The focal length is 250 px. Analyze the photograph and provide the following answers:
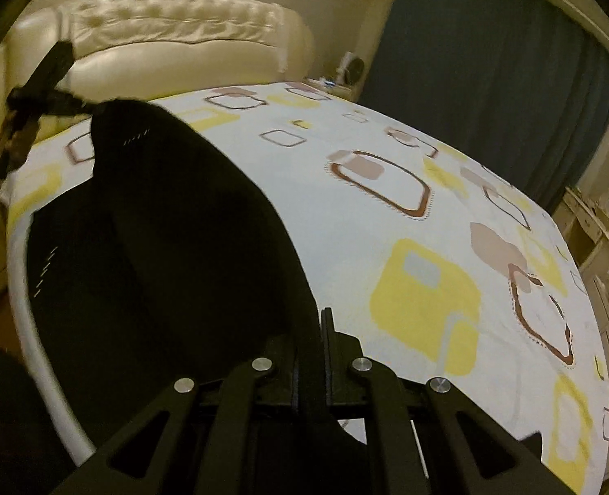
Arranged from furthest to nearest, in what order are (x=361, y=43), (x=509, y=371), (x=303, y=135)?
1. (x=361, y=43)
2. (x=303, y=135)
3. (x=509, y=371)

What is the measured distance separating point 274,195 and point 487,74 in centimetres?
273.9

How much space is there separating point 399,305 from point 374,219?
0.175 m

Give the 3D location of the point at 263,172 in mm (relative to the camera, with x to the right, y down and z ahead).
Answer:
(-78, -143, 462)

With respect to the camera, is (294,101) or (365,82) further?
(365,82)

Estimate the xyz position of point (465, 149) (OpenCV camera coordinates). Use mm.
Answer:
(1657, -1029, 2084)

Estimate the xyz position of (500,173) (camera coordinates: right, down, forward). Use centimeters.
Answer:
(206.3, -80.0, 197.7)

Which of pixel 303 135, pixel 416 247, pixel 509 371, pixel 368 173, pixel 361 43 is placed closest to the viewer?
pixel 509 371

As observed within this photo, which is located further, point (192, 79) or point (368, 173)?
point (192, 79)

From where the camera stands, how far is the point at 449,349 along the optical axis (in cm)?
25.4

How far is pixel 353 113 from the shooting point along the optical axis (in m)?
1.079

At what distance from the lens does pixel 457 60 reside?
65.35 inches

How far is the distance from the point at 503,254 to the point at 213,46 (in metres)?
1.372

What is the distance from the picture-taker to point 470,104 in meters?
1.830

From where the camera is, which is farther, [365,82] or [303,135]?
[365,82]

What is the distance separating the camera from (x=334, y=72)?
2.085 m

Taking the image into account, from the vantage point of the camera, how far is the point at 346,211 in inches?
16.57

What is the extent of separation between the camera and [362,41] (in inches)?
83.35

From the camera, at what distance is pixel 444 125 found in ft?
6.859

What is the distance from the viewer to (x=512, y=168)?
6.147ft

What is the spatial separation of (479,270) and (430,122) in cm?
245.0

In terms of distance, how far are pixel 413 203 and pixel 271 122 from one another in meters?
0.490

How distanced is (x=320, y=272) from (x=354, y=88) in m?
2.685
